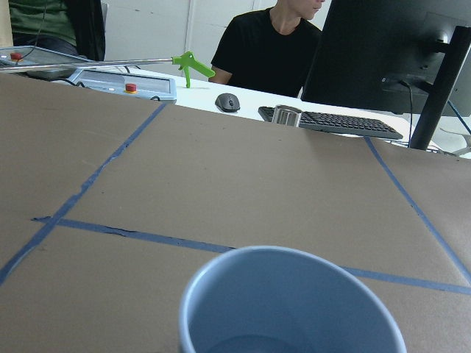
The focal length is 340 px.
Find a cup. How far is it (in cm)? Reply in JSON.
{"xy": [285, 115], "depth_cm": 69.4}
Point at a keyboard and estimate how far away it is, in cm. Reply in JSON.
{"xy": [313, 120], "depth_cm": 101.5}
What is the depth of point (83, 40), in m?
1.542
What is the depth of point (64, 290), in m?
0.241
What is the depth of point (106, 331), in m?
0.219
